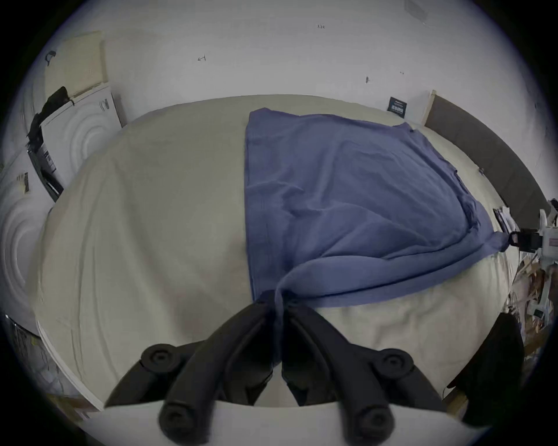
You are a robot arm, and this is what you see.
is the point at <364, 111> more distant from the lens than the point at <394, 113>
no

is the point at <333, 112> more distant from the lens than the point at <213, 102>
no

is the point at <205, 86> more distant from the lens than the point at <186, 136>
yes

Looking at this photo, what's the depth of the point at <343, 94>, in mm?
Maybe 758 mm.

